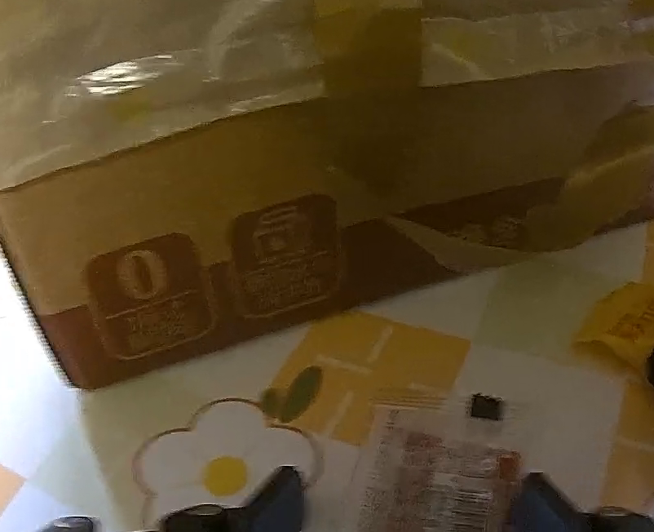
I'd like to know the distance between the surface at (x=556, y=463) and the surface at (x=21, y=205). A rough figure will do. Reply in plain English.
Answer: It comes to 7 inches.
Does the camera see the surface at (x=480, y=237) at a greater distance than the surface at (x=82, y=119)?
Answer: Yes
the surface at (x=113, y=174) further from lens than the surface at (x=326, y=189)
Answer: No
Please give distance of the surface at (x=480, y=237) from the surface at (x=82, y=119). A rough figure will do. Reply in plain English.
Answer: Looks like 6 inches.
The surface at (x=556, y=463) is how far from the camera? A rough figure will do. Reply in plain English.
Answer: The camera is 6 inches from the surface at (x=556, y=463).
